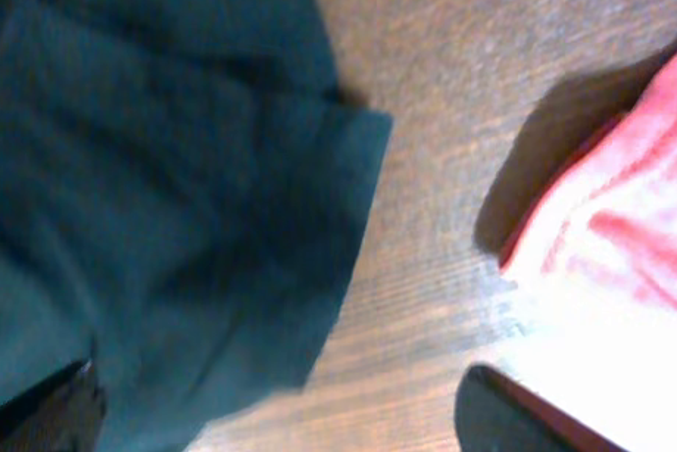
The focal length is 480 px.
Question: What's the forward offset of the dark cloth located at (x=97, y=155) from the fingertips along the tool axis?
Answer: 7.1 cm

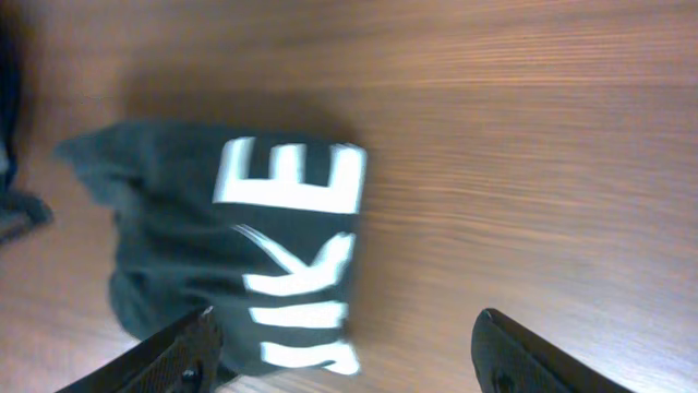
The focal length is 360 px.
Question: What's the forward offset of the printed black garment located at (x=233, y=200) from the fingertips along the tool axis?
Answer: 11.8 cm

